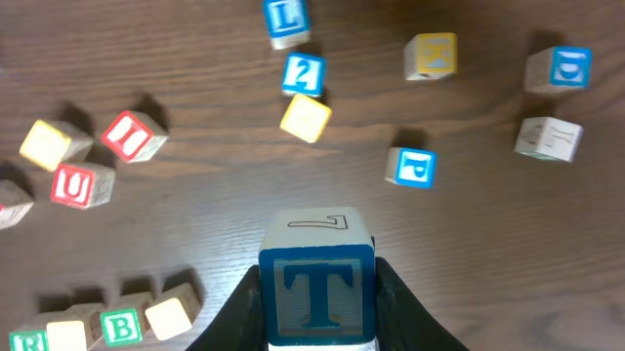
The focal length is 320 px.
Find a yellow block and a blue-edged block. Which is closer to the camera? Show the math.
Yellow block: at (46, 142), depth ≈ 24.6 cm
Blue-edged block: at (317, 253), depth ≈ 8.0 cm
Comparison: 8.0 < 24.6
Answer: blue-edged block
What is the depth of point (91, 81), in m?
0.27
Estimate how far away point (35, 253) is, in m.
0.28
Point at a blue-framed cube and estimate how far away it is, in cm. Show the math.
Pixel: (411, 164)
Endpoints: (409, 186), (413, 149)
Size in pixels = sqrt((413 - 409)^2 + (186 - 149)^2) = 37 px
Physical size ≈ 3.1 cm
Depth = focal length * physical size / size in pixels = 320 * 3.1 / 37 = 26.8 cm
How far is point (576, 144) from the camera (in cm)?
29.0
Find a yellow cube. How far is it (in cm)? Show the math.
Pixel: (307, 116)
Endpoints: (288, 109), (323, 127)
Size in pixels = sqrt((323 - 288)^2 + (127 - 109)^2) = 39 px
Physical size ≈ 3.1 cm
Depth = focal length * physical size / size in pixels = 320 * 3.1 / 39 = 25.4 cm
